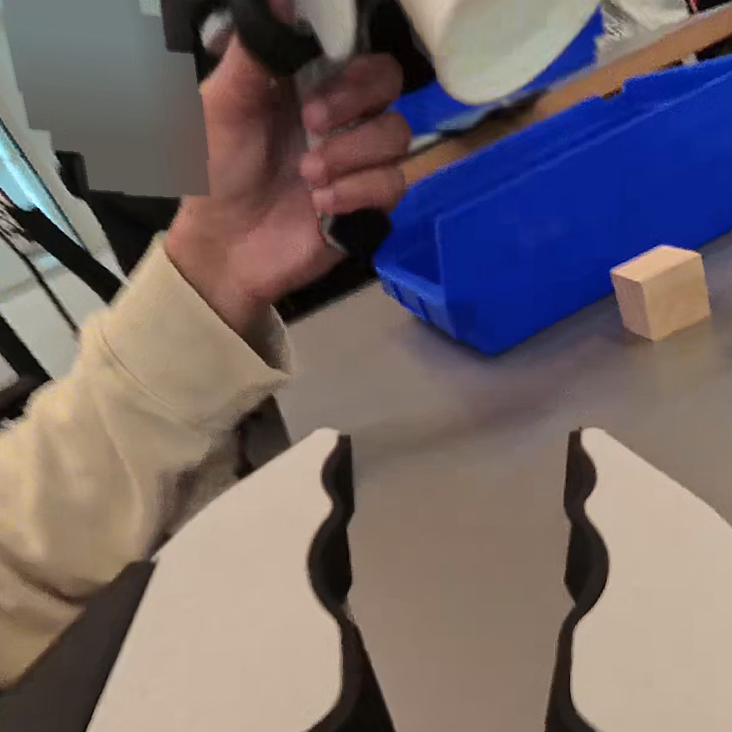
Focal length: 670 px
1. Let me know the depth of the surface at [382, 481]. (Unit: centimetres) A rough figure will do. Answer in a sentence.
From the viewpoint of this photo, the surface at [382, 481] is 39 cm away.
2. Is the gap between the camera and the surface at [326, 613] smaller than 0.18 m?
yes
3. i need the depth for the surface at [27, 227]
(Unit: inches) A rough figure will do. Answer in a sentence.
The camera sees the surface at [27, 227] at a depth of 93 in.
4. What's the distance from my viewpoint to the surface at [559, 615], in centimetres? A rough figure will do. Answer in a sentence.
Along the camera's viewing axis, the surface at [559, 615] is 23 cm out.
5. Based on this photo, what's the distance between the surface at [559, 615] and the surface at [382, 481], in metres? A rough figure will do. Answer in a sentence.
The segment joining the surface at [559, 615] and the surface at [382, 481] has a length of 0.17 m.
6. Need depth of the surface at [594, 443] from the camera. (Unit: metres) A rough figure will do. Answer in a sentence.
The surface at [594, 443] appears at a camera distance of 0.11 m.
